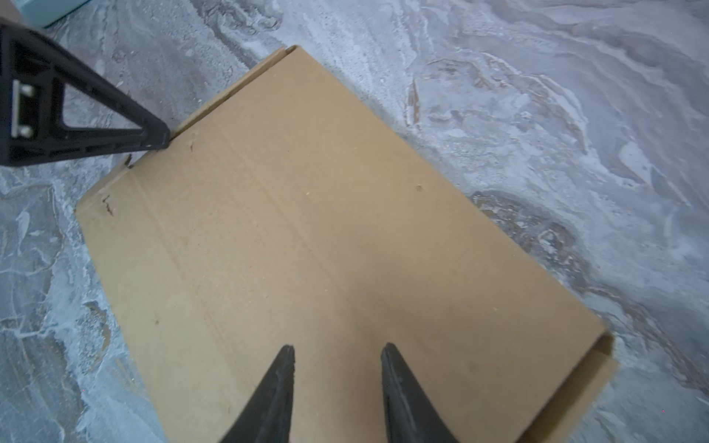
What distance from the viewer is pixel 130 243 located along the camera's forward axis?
169mm

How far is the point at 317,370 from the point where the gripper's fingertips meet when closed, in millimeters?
51

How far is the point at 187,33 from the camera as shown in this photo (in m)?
0.300

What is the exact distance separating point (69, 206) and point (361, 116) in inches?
11.60

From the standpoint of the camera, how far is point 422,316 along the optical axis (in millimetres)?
138

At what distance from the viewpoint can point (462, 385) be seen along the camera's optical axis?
0.126 meters

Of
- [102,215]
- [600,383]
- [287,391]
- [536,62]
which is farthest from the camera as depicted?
[536,62]

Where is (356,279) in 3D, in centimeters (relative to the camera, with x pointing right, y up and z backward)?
(1.2, -3.5, -14.7)

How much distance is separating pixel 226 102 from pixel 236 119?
0.018 meters

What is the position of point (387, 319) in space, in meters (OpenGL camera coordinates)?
(0.029, -0.054, -0.139)

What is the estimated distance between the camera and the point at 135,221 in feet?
0.569

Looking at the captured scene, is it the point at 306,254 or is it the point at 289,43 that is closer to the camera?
the point at 306,254

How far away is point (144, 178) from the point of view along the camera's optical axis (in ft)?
0.599

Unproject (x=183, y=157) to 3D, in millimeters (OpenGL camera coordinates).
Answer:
(-114, 41, -185)

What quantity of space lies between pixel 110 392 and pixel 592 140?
437mm

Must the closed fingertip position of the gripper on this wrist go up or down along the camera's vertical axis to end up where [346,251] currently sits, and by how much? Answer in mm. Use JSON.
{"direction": "up", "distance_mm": 30}

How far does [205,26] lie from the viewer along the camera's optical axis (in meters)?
0.300

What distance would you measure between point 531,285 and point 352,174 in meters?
0.119

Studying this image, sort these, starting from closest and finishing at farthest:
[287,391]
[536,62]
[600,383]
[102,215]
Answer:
[287,391] → [600,383] → [102,215] → [536,62]

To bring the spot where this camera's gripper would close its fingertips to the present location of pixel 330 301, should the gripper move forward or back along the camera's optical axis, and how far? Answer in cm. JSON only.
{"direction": "forward", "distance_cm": 5.1}

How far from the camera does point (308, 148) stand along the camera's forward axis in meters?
0.177

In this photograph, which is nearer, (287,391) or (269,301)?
(287,391)

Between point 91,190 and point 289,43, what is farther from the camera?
point 289,43

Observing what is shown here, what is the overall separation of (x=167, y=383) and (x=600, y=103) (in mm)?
388

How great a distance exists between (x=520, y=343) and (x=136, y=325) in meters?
0.221

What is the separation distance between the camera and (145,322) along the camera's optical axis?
0.506 feet

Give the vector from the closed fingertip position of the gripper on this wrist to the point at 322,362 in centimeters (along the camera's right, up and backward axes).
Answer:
(-0.7, -2.5, -4.2)
